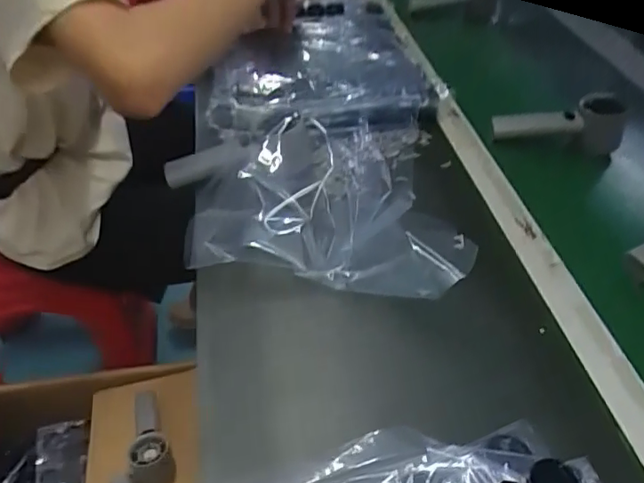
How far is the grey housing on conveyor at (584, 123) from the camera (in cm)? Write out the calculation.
Opposite edges: (491, 123), (625, 123)
True span: about 16.8 cm
Span in the image = 625 - 491 = 134 px
Focal length: about 550 px
Depth = focal length * true span / span in the image = 550 * 16.8 / 134 = 69.0 cm
